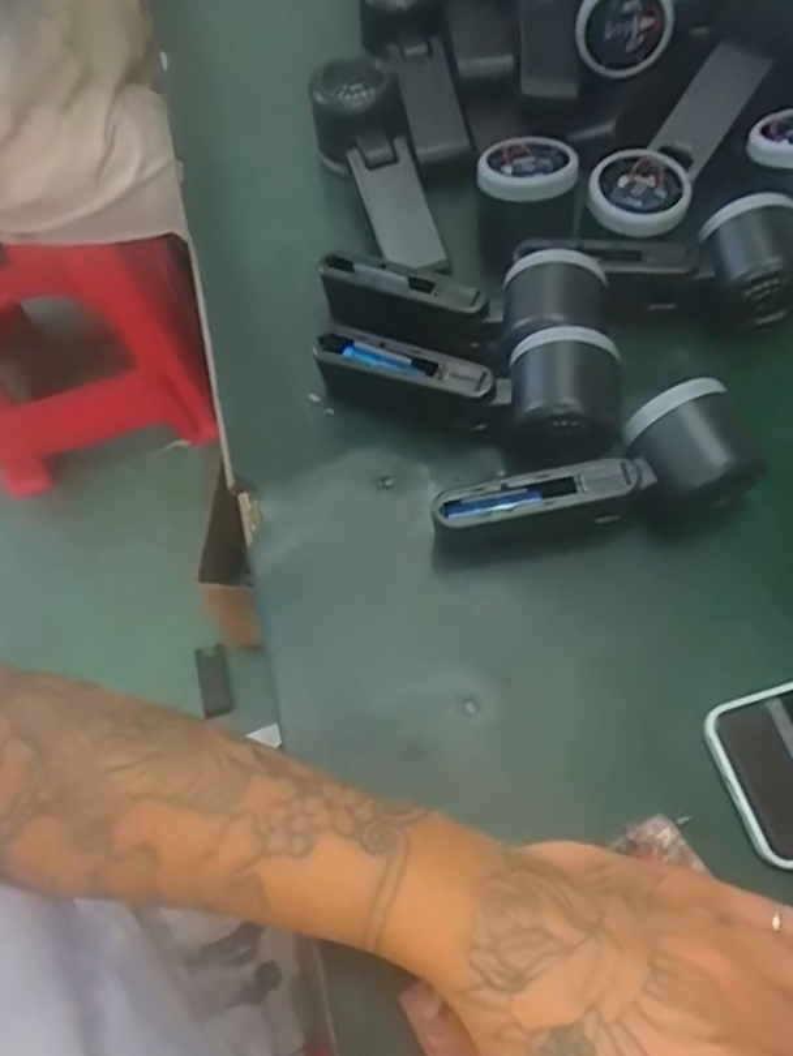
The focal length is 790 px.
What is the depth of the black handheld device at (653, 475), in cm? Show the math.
Edge pixels: (437, 550), (738, 413)
Physical size ≈ 16.7 cm
Size in pixels = sqrt((738 - 437)^2 + (550 - 413)^2) = 331 px
Distance from the camera = focal length * physical size / size in pixels = 790 * 16.7 / 331 = 39.9 cm
